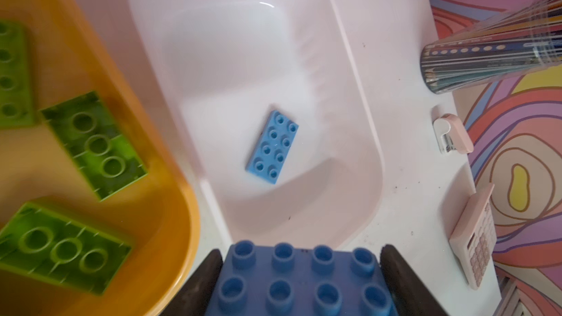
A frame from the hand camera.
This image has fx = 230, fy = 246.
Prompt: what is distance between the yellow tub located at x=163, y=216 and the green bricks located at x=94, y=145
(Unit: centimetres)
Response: Approx. 6.8 centimetres.

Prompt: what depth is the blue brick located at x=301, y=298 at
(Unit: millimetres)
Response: Approx. 67 millimetres.

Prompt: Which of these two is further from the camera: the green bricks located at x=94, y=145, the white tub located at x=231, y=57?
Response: The white tub.

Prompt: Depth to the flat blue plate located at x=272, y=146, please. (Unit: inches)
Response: Approx. 9.0 inches.

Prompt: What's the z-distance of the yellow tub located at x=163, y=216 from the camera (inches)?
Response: Approx. 7.1 inches.

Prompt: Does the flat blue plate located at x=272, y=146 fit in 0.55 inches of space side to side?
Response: Nope.

